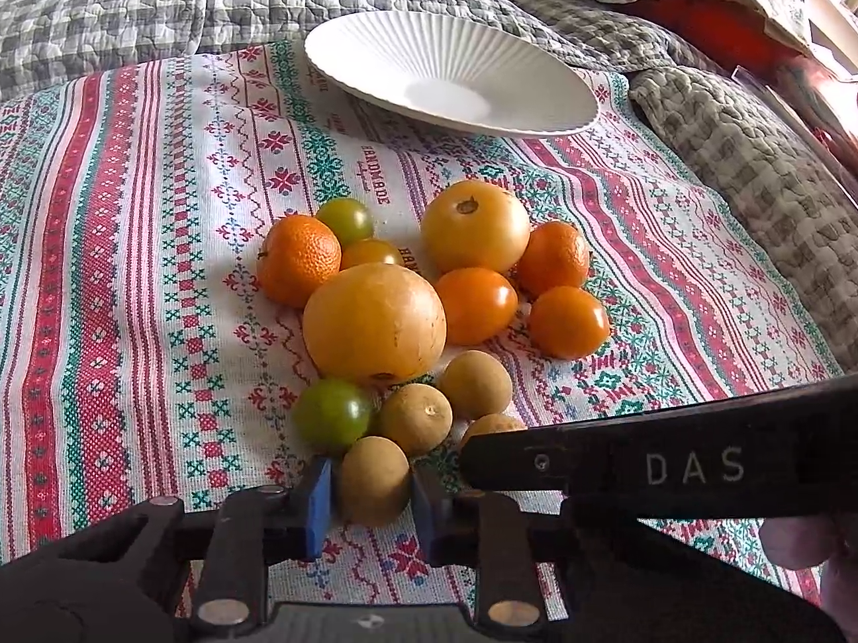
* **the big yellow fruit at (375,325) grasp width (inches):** 2.0
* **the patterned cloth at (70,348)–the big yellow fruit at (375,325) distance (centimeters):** 12.7
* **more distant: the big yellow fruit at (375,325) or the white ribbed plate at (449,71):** white ribbed plate
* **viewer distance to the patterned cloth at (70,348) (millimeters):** 178
